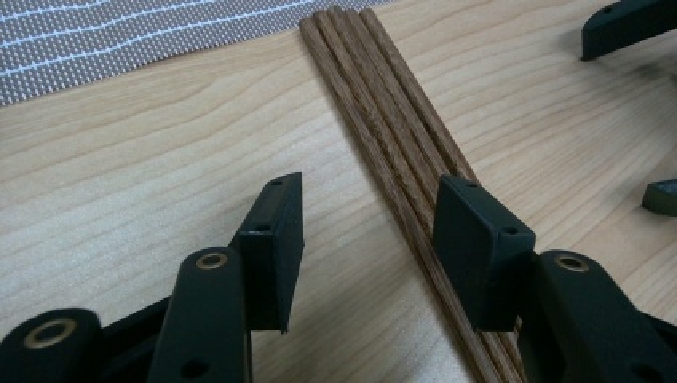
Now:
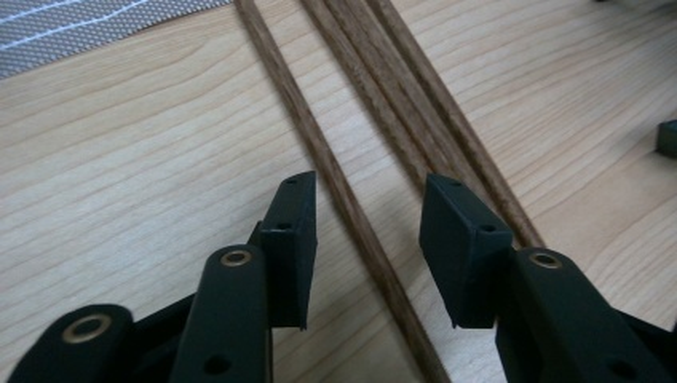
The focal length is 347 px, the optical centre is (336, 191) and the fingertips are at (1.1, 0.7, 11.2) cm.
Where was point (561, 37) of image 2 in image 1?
[553, 92]
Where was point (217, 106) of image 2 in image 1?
[225, 148]
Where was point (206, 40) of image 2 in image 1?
[214, 78]
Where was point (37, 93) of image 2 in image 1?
[30, 126]
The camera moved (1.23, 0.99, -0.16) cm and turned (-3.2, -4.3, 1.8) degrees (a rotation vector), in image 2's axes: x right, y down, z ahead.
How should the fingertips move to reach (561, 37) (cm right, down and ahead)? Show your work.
Match in image 1: (553, 92)
Lens distortion: small
Corrected for the turn = (553, 92) rotated by (3.2, 4.3, -1.8) degrees = (592, 57)
Disparity in x = 592 - 561 = 31 px
Pixels from centre = 592 - 336 = 256 px
Depth = (focal length * move right - pixels from centre * move ahead) / disparity = (347 * 1.23 - 256 * (-0.16)) / 31 = (426.81 - (-40.96)) / 31 = 467.77 / 31 = 15.1 cm
Right of the camera = (x - centre x) * depth / focal length = (561 - 336) * 15.1 / 347 = 9.8 cm
Down from the camera = (y - centre y) * depth / focal length = (37 - 191) * 15.1 / 347 = -6.7 cm
From the fingertips = (right, down, depth) - fingertips = (9.8, -6.7, 15.1) - (1.1, 0.7, 11.2) = (8.7, -7.4, 3.9) cm
Between the fingers? no
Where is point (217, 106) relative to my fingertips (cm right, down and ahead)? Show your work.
Match in image 1: (225, 148)
Lens distortion: small
Corrected for the turn = (225, 148) rotated by (3.2, 4.3, -1.8) degrees = (251, 132)
Disparity in x = 251 - 217 = 34 px
Pixels from centre = 251 - 336 = -85 px
Depth = (focal length * move right - pixels from centre * move ahead) / disparity = (347 * 1.23 - (-85) * (-0.16)) / 34 = (426.81 - 13.6) / 34 = 413.21 / 34 = 12.2 cm
Right of the camera = (x - centre x) * depth / focal length = (217 - 336) * 12.2 / 347 = -4.2 cm
Down from the camera = (y - centre y) * depth / focal length = (106 - 191) * 12.2 / 347 = -3.0 cm
From the fingertips = (right, down, depth) - fingertips = (-4.2, -3.0, 12.2) - (1.1, 0.7, 11.2) = (-5.3, -3.7, 1.0) cm
Between the fingers? no
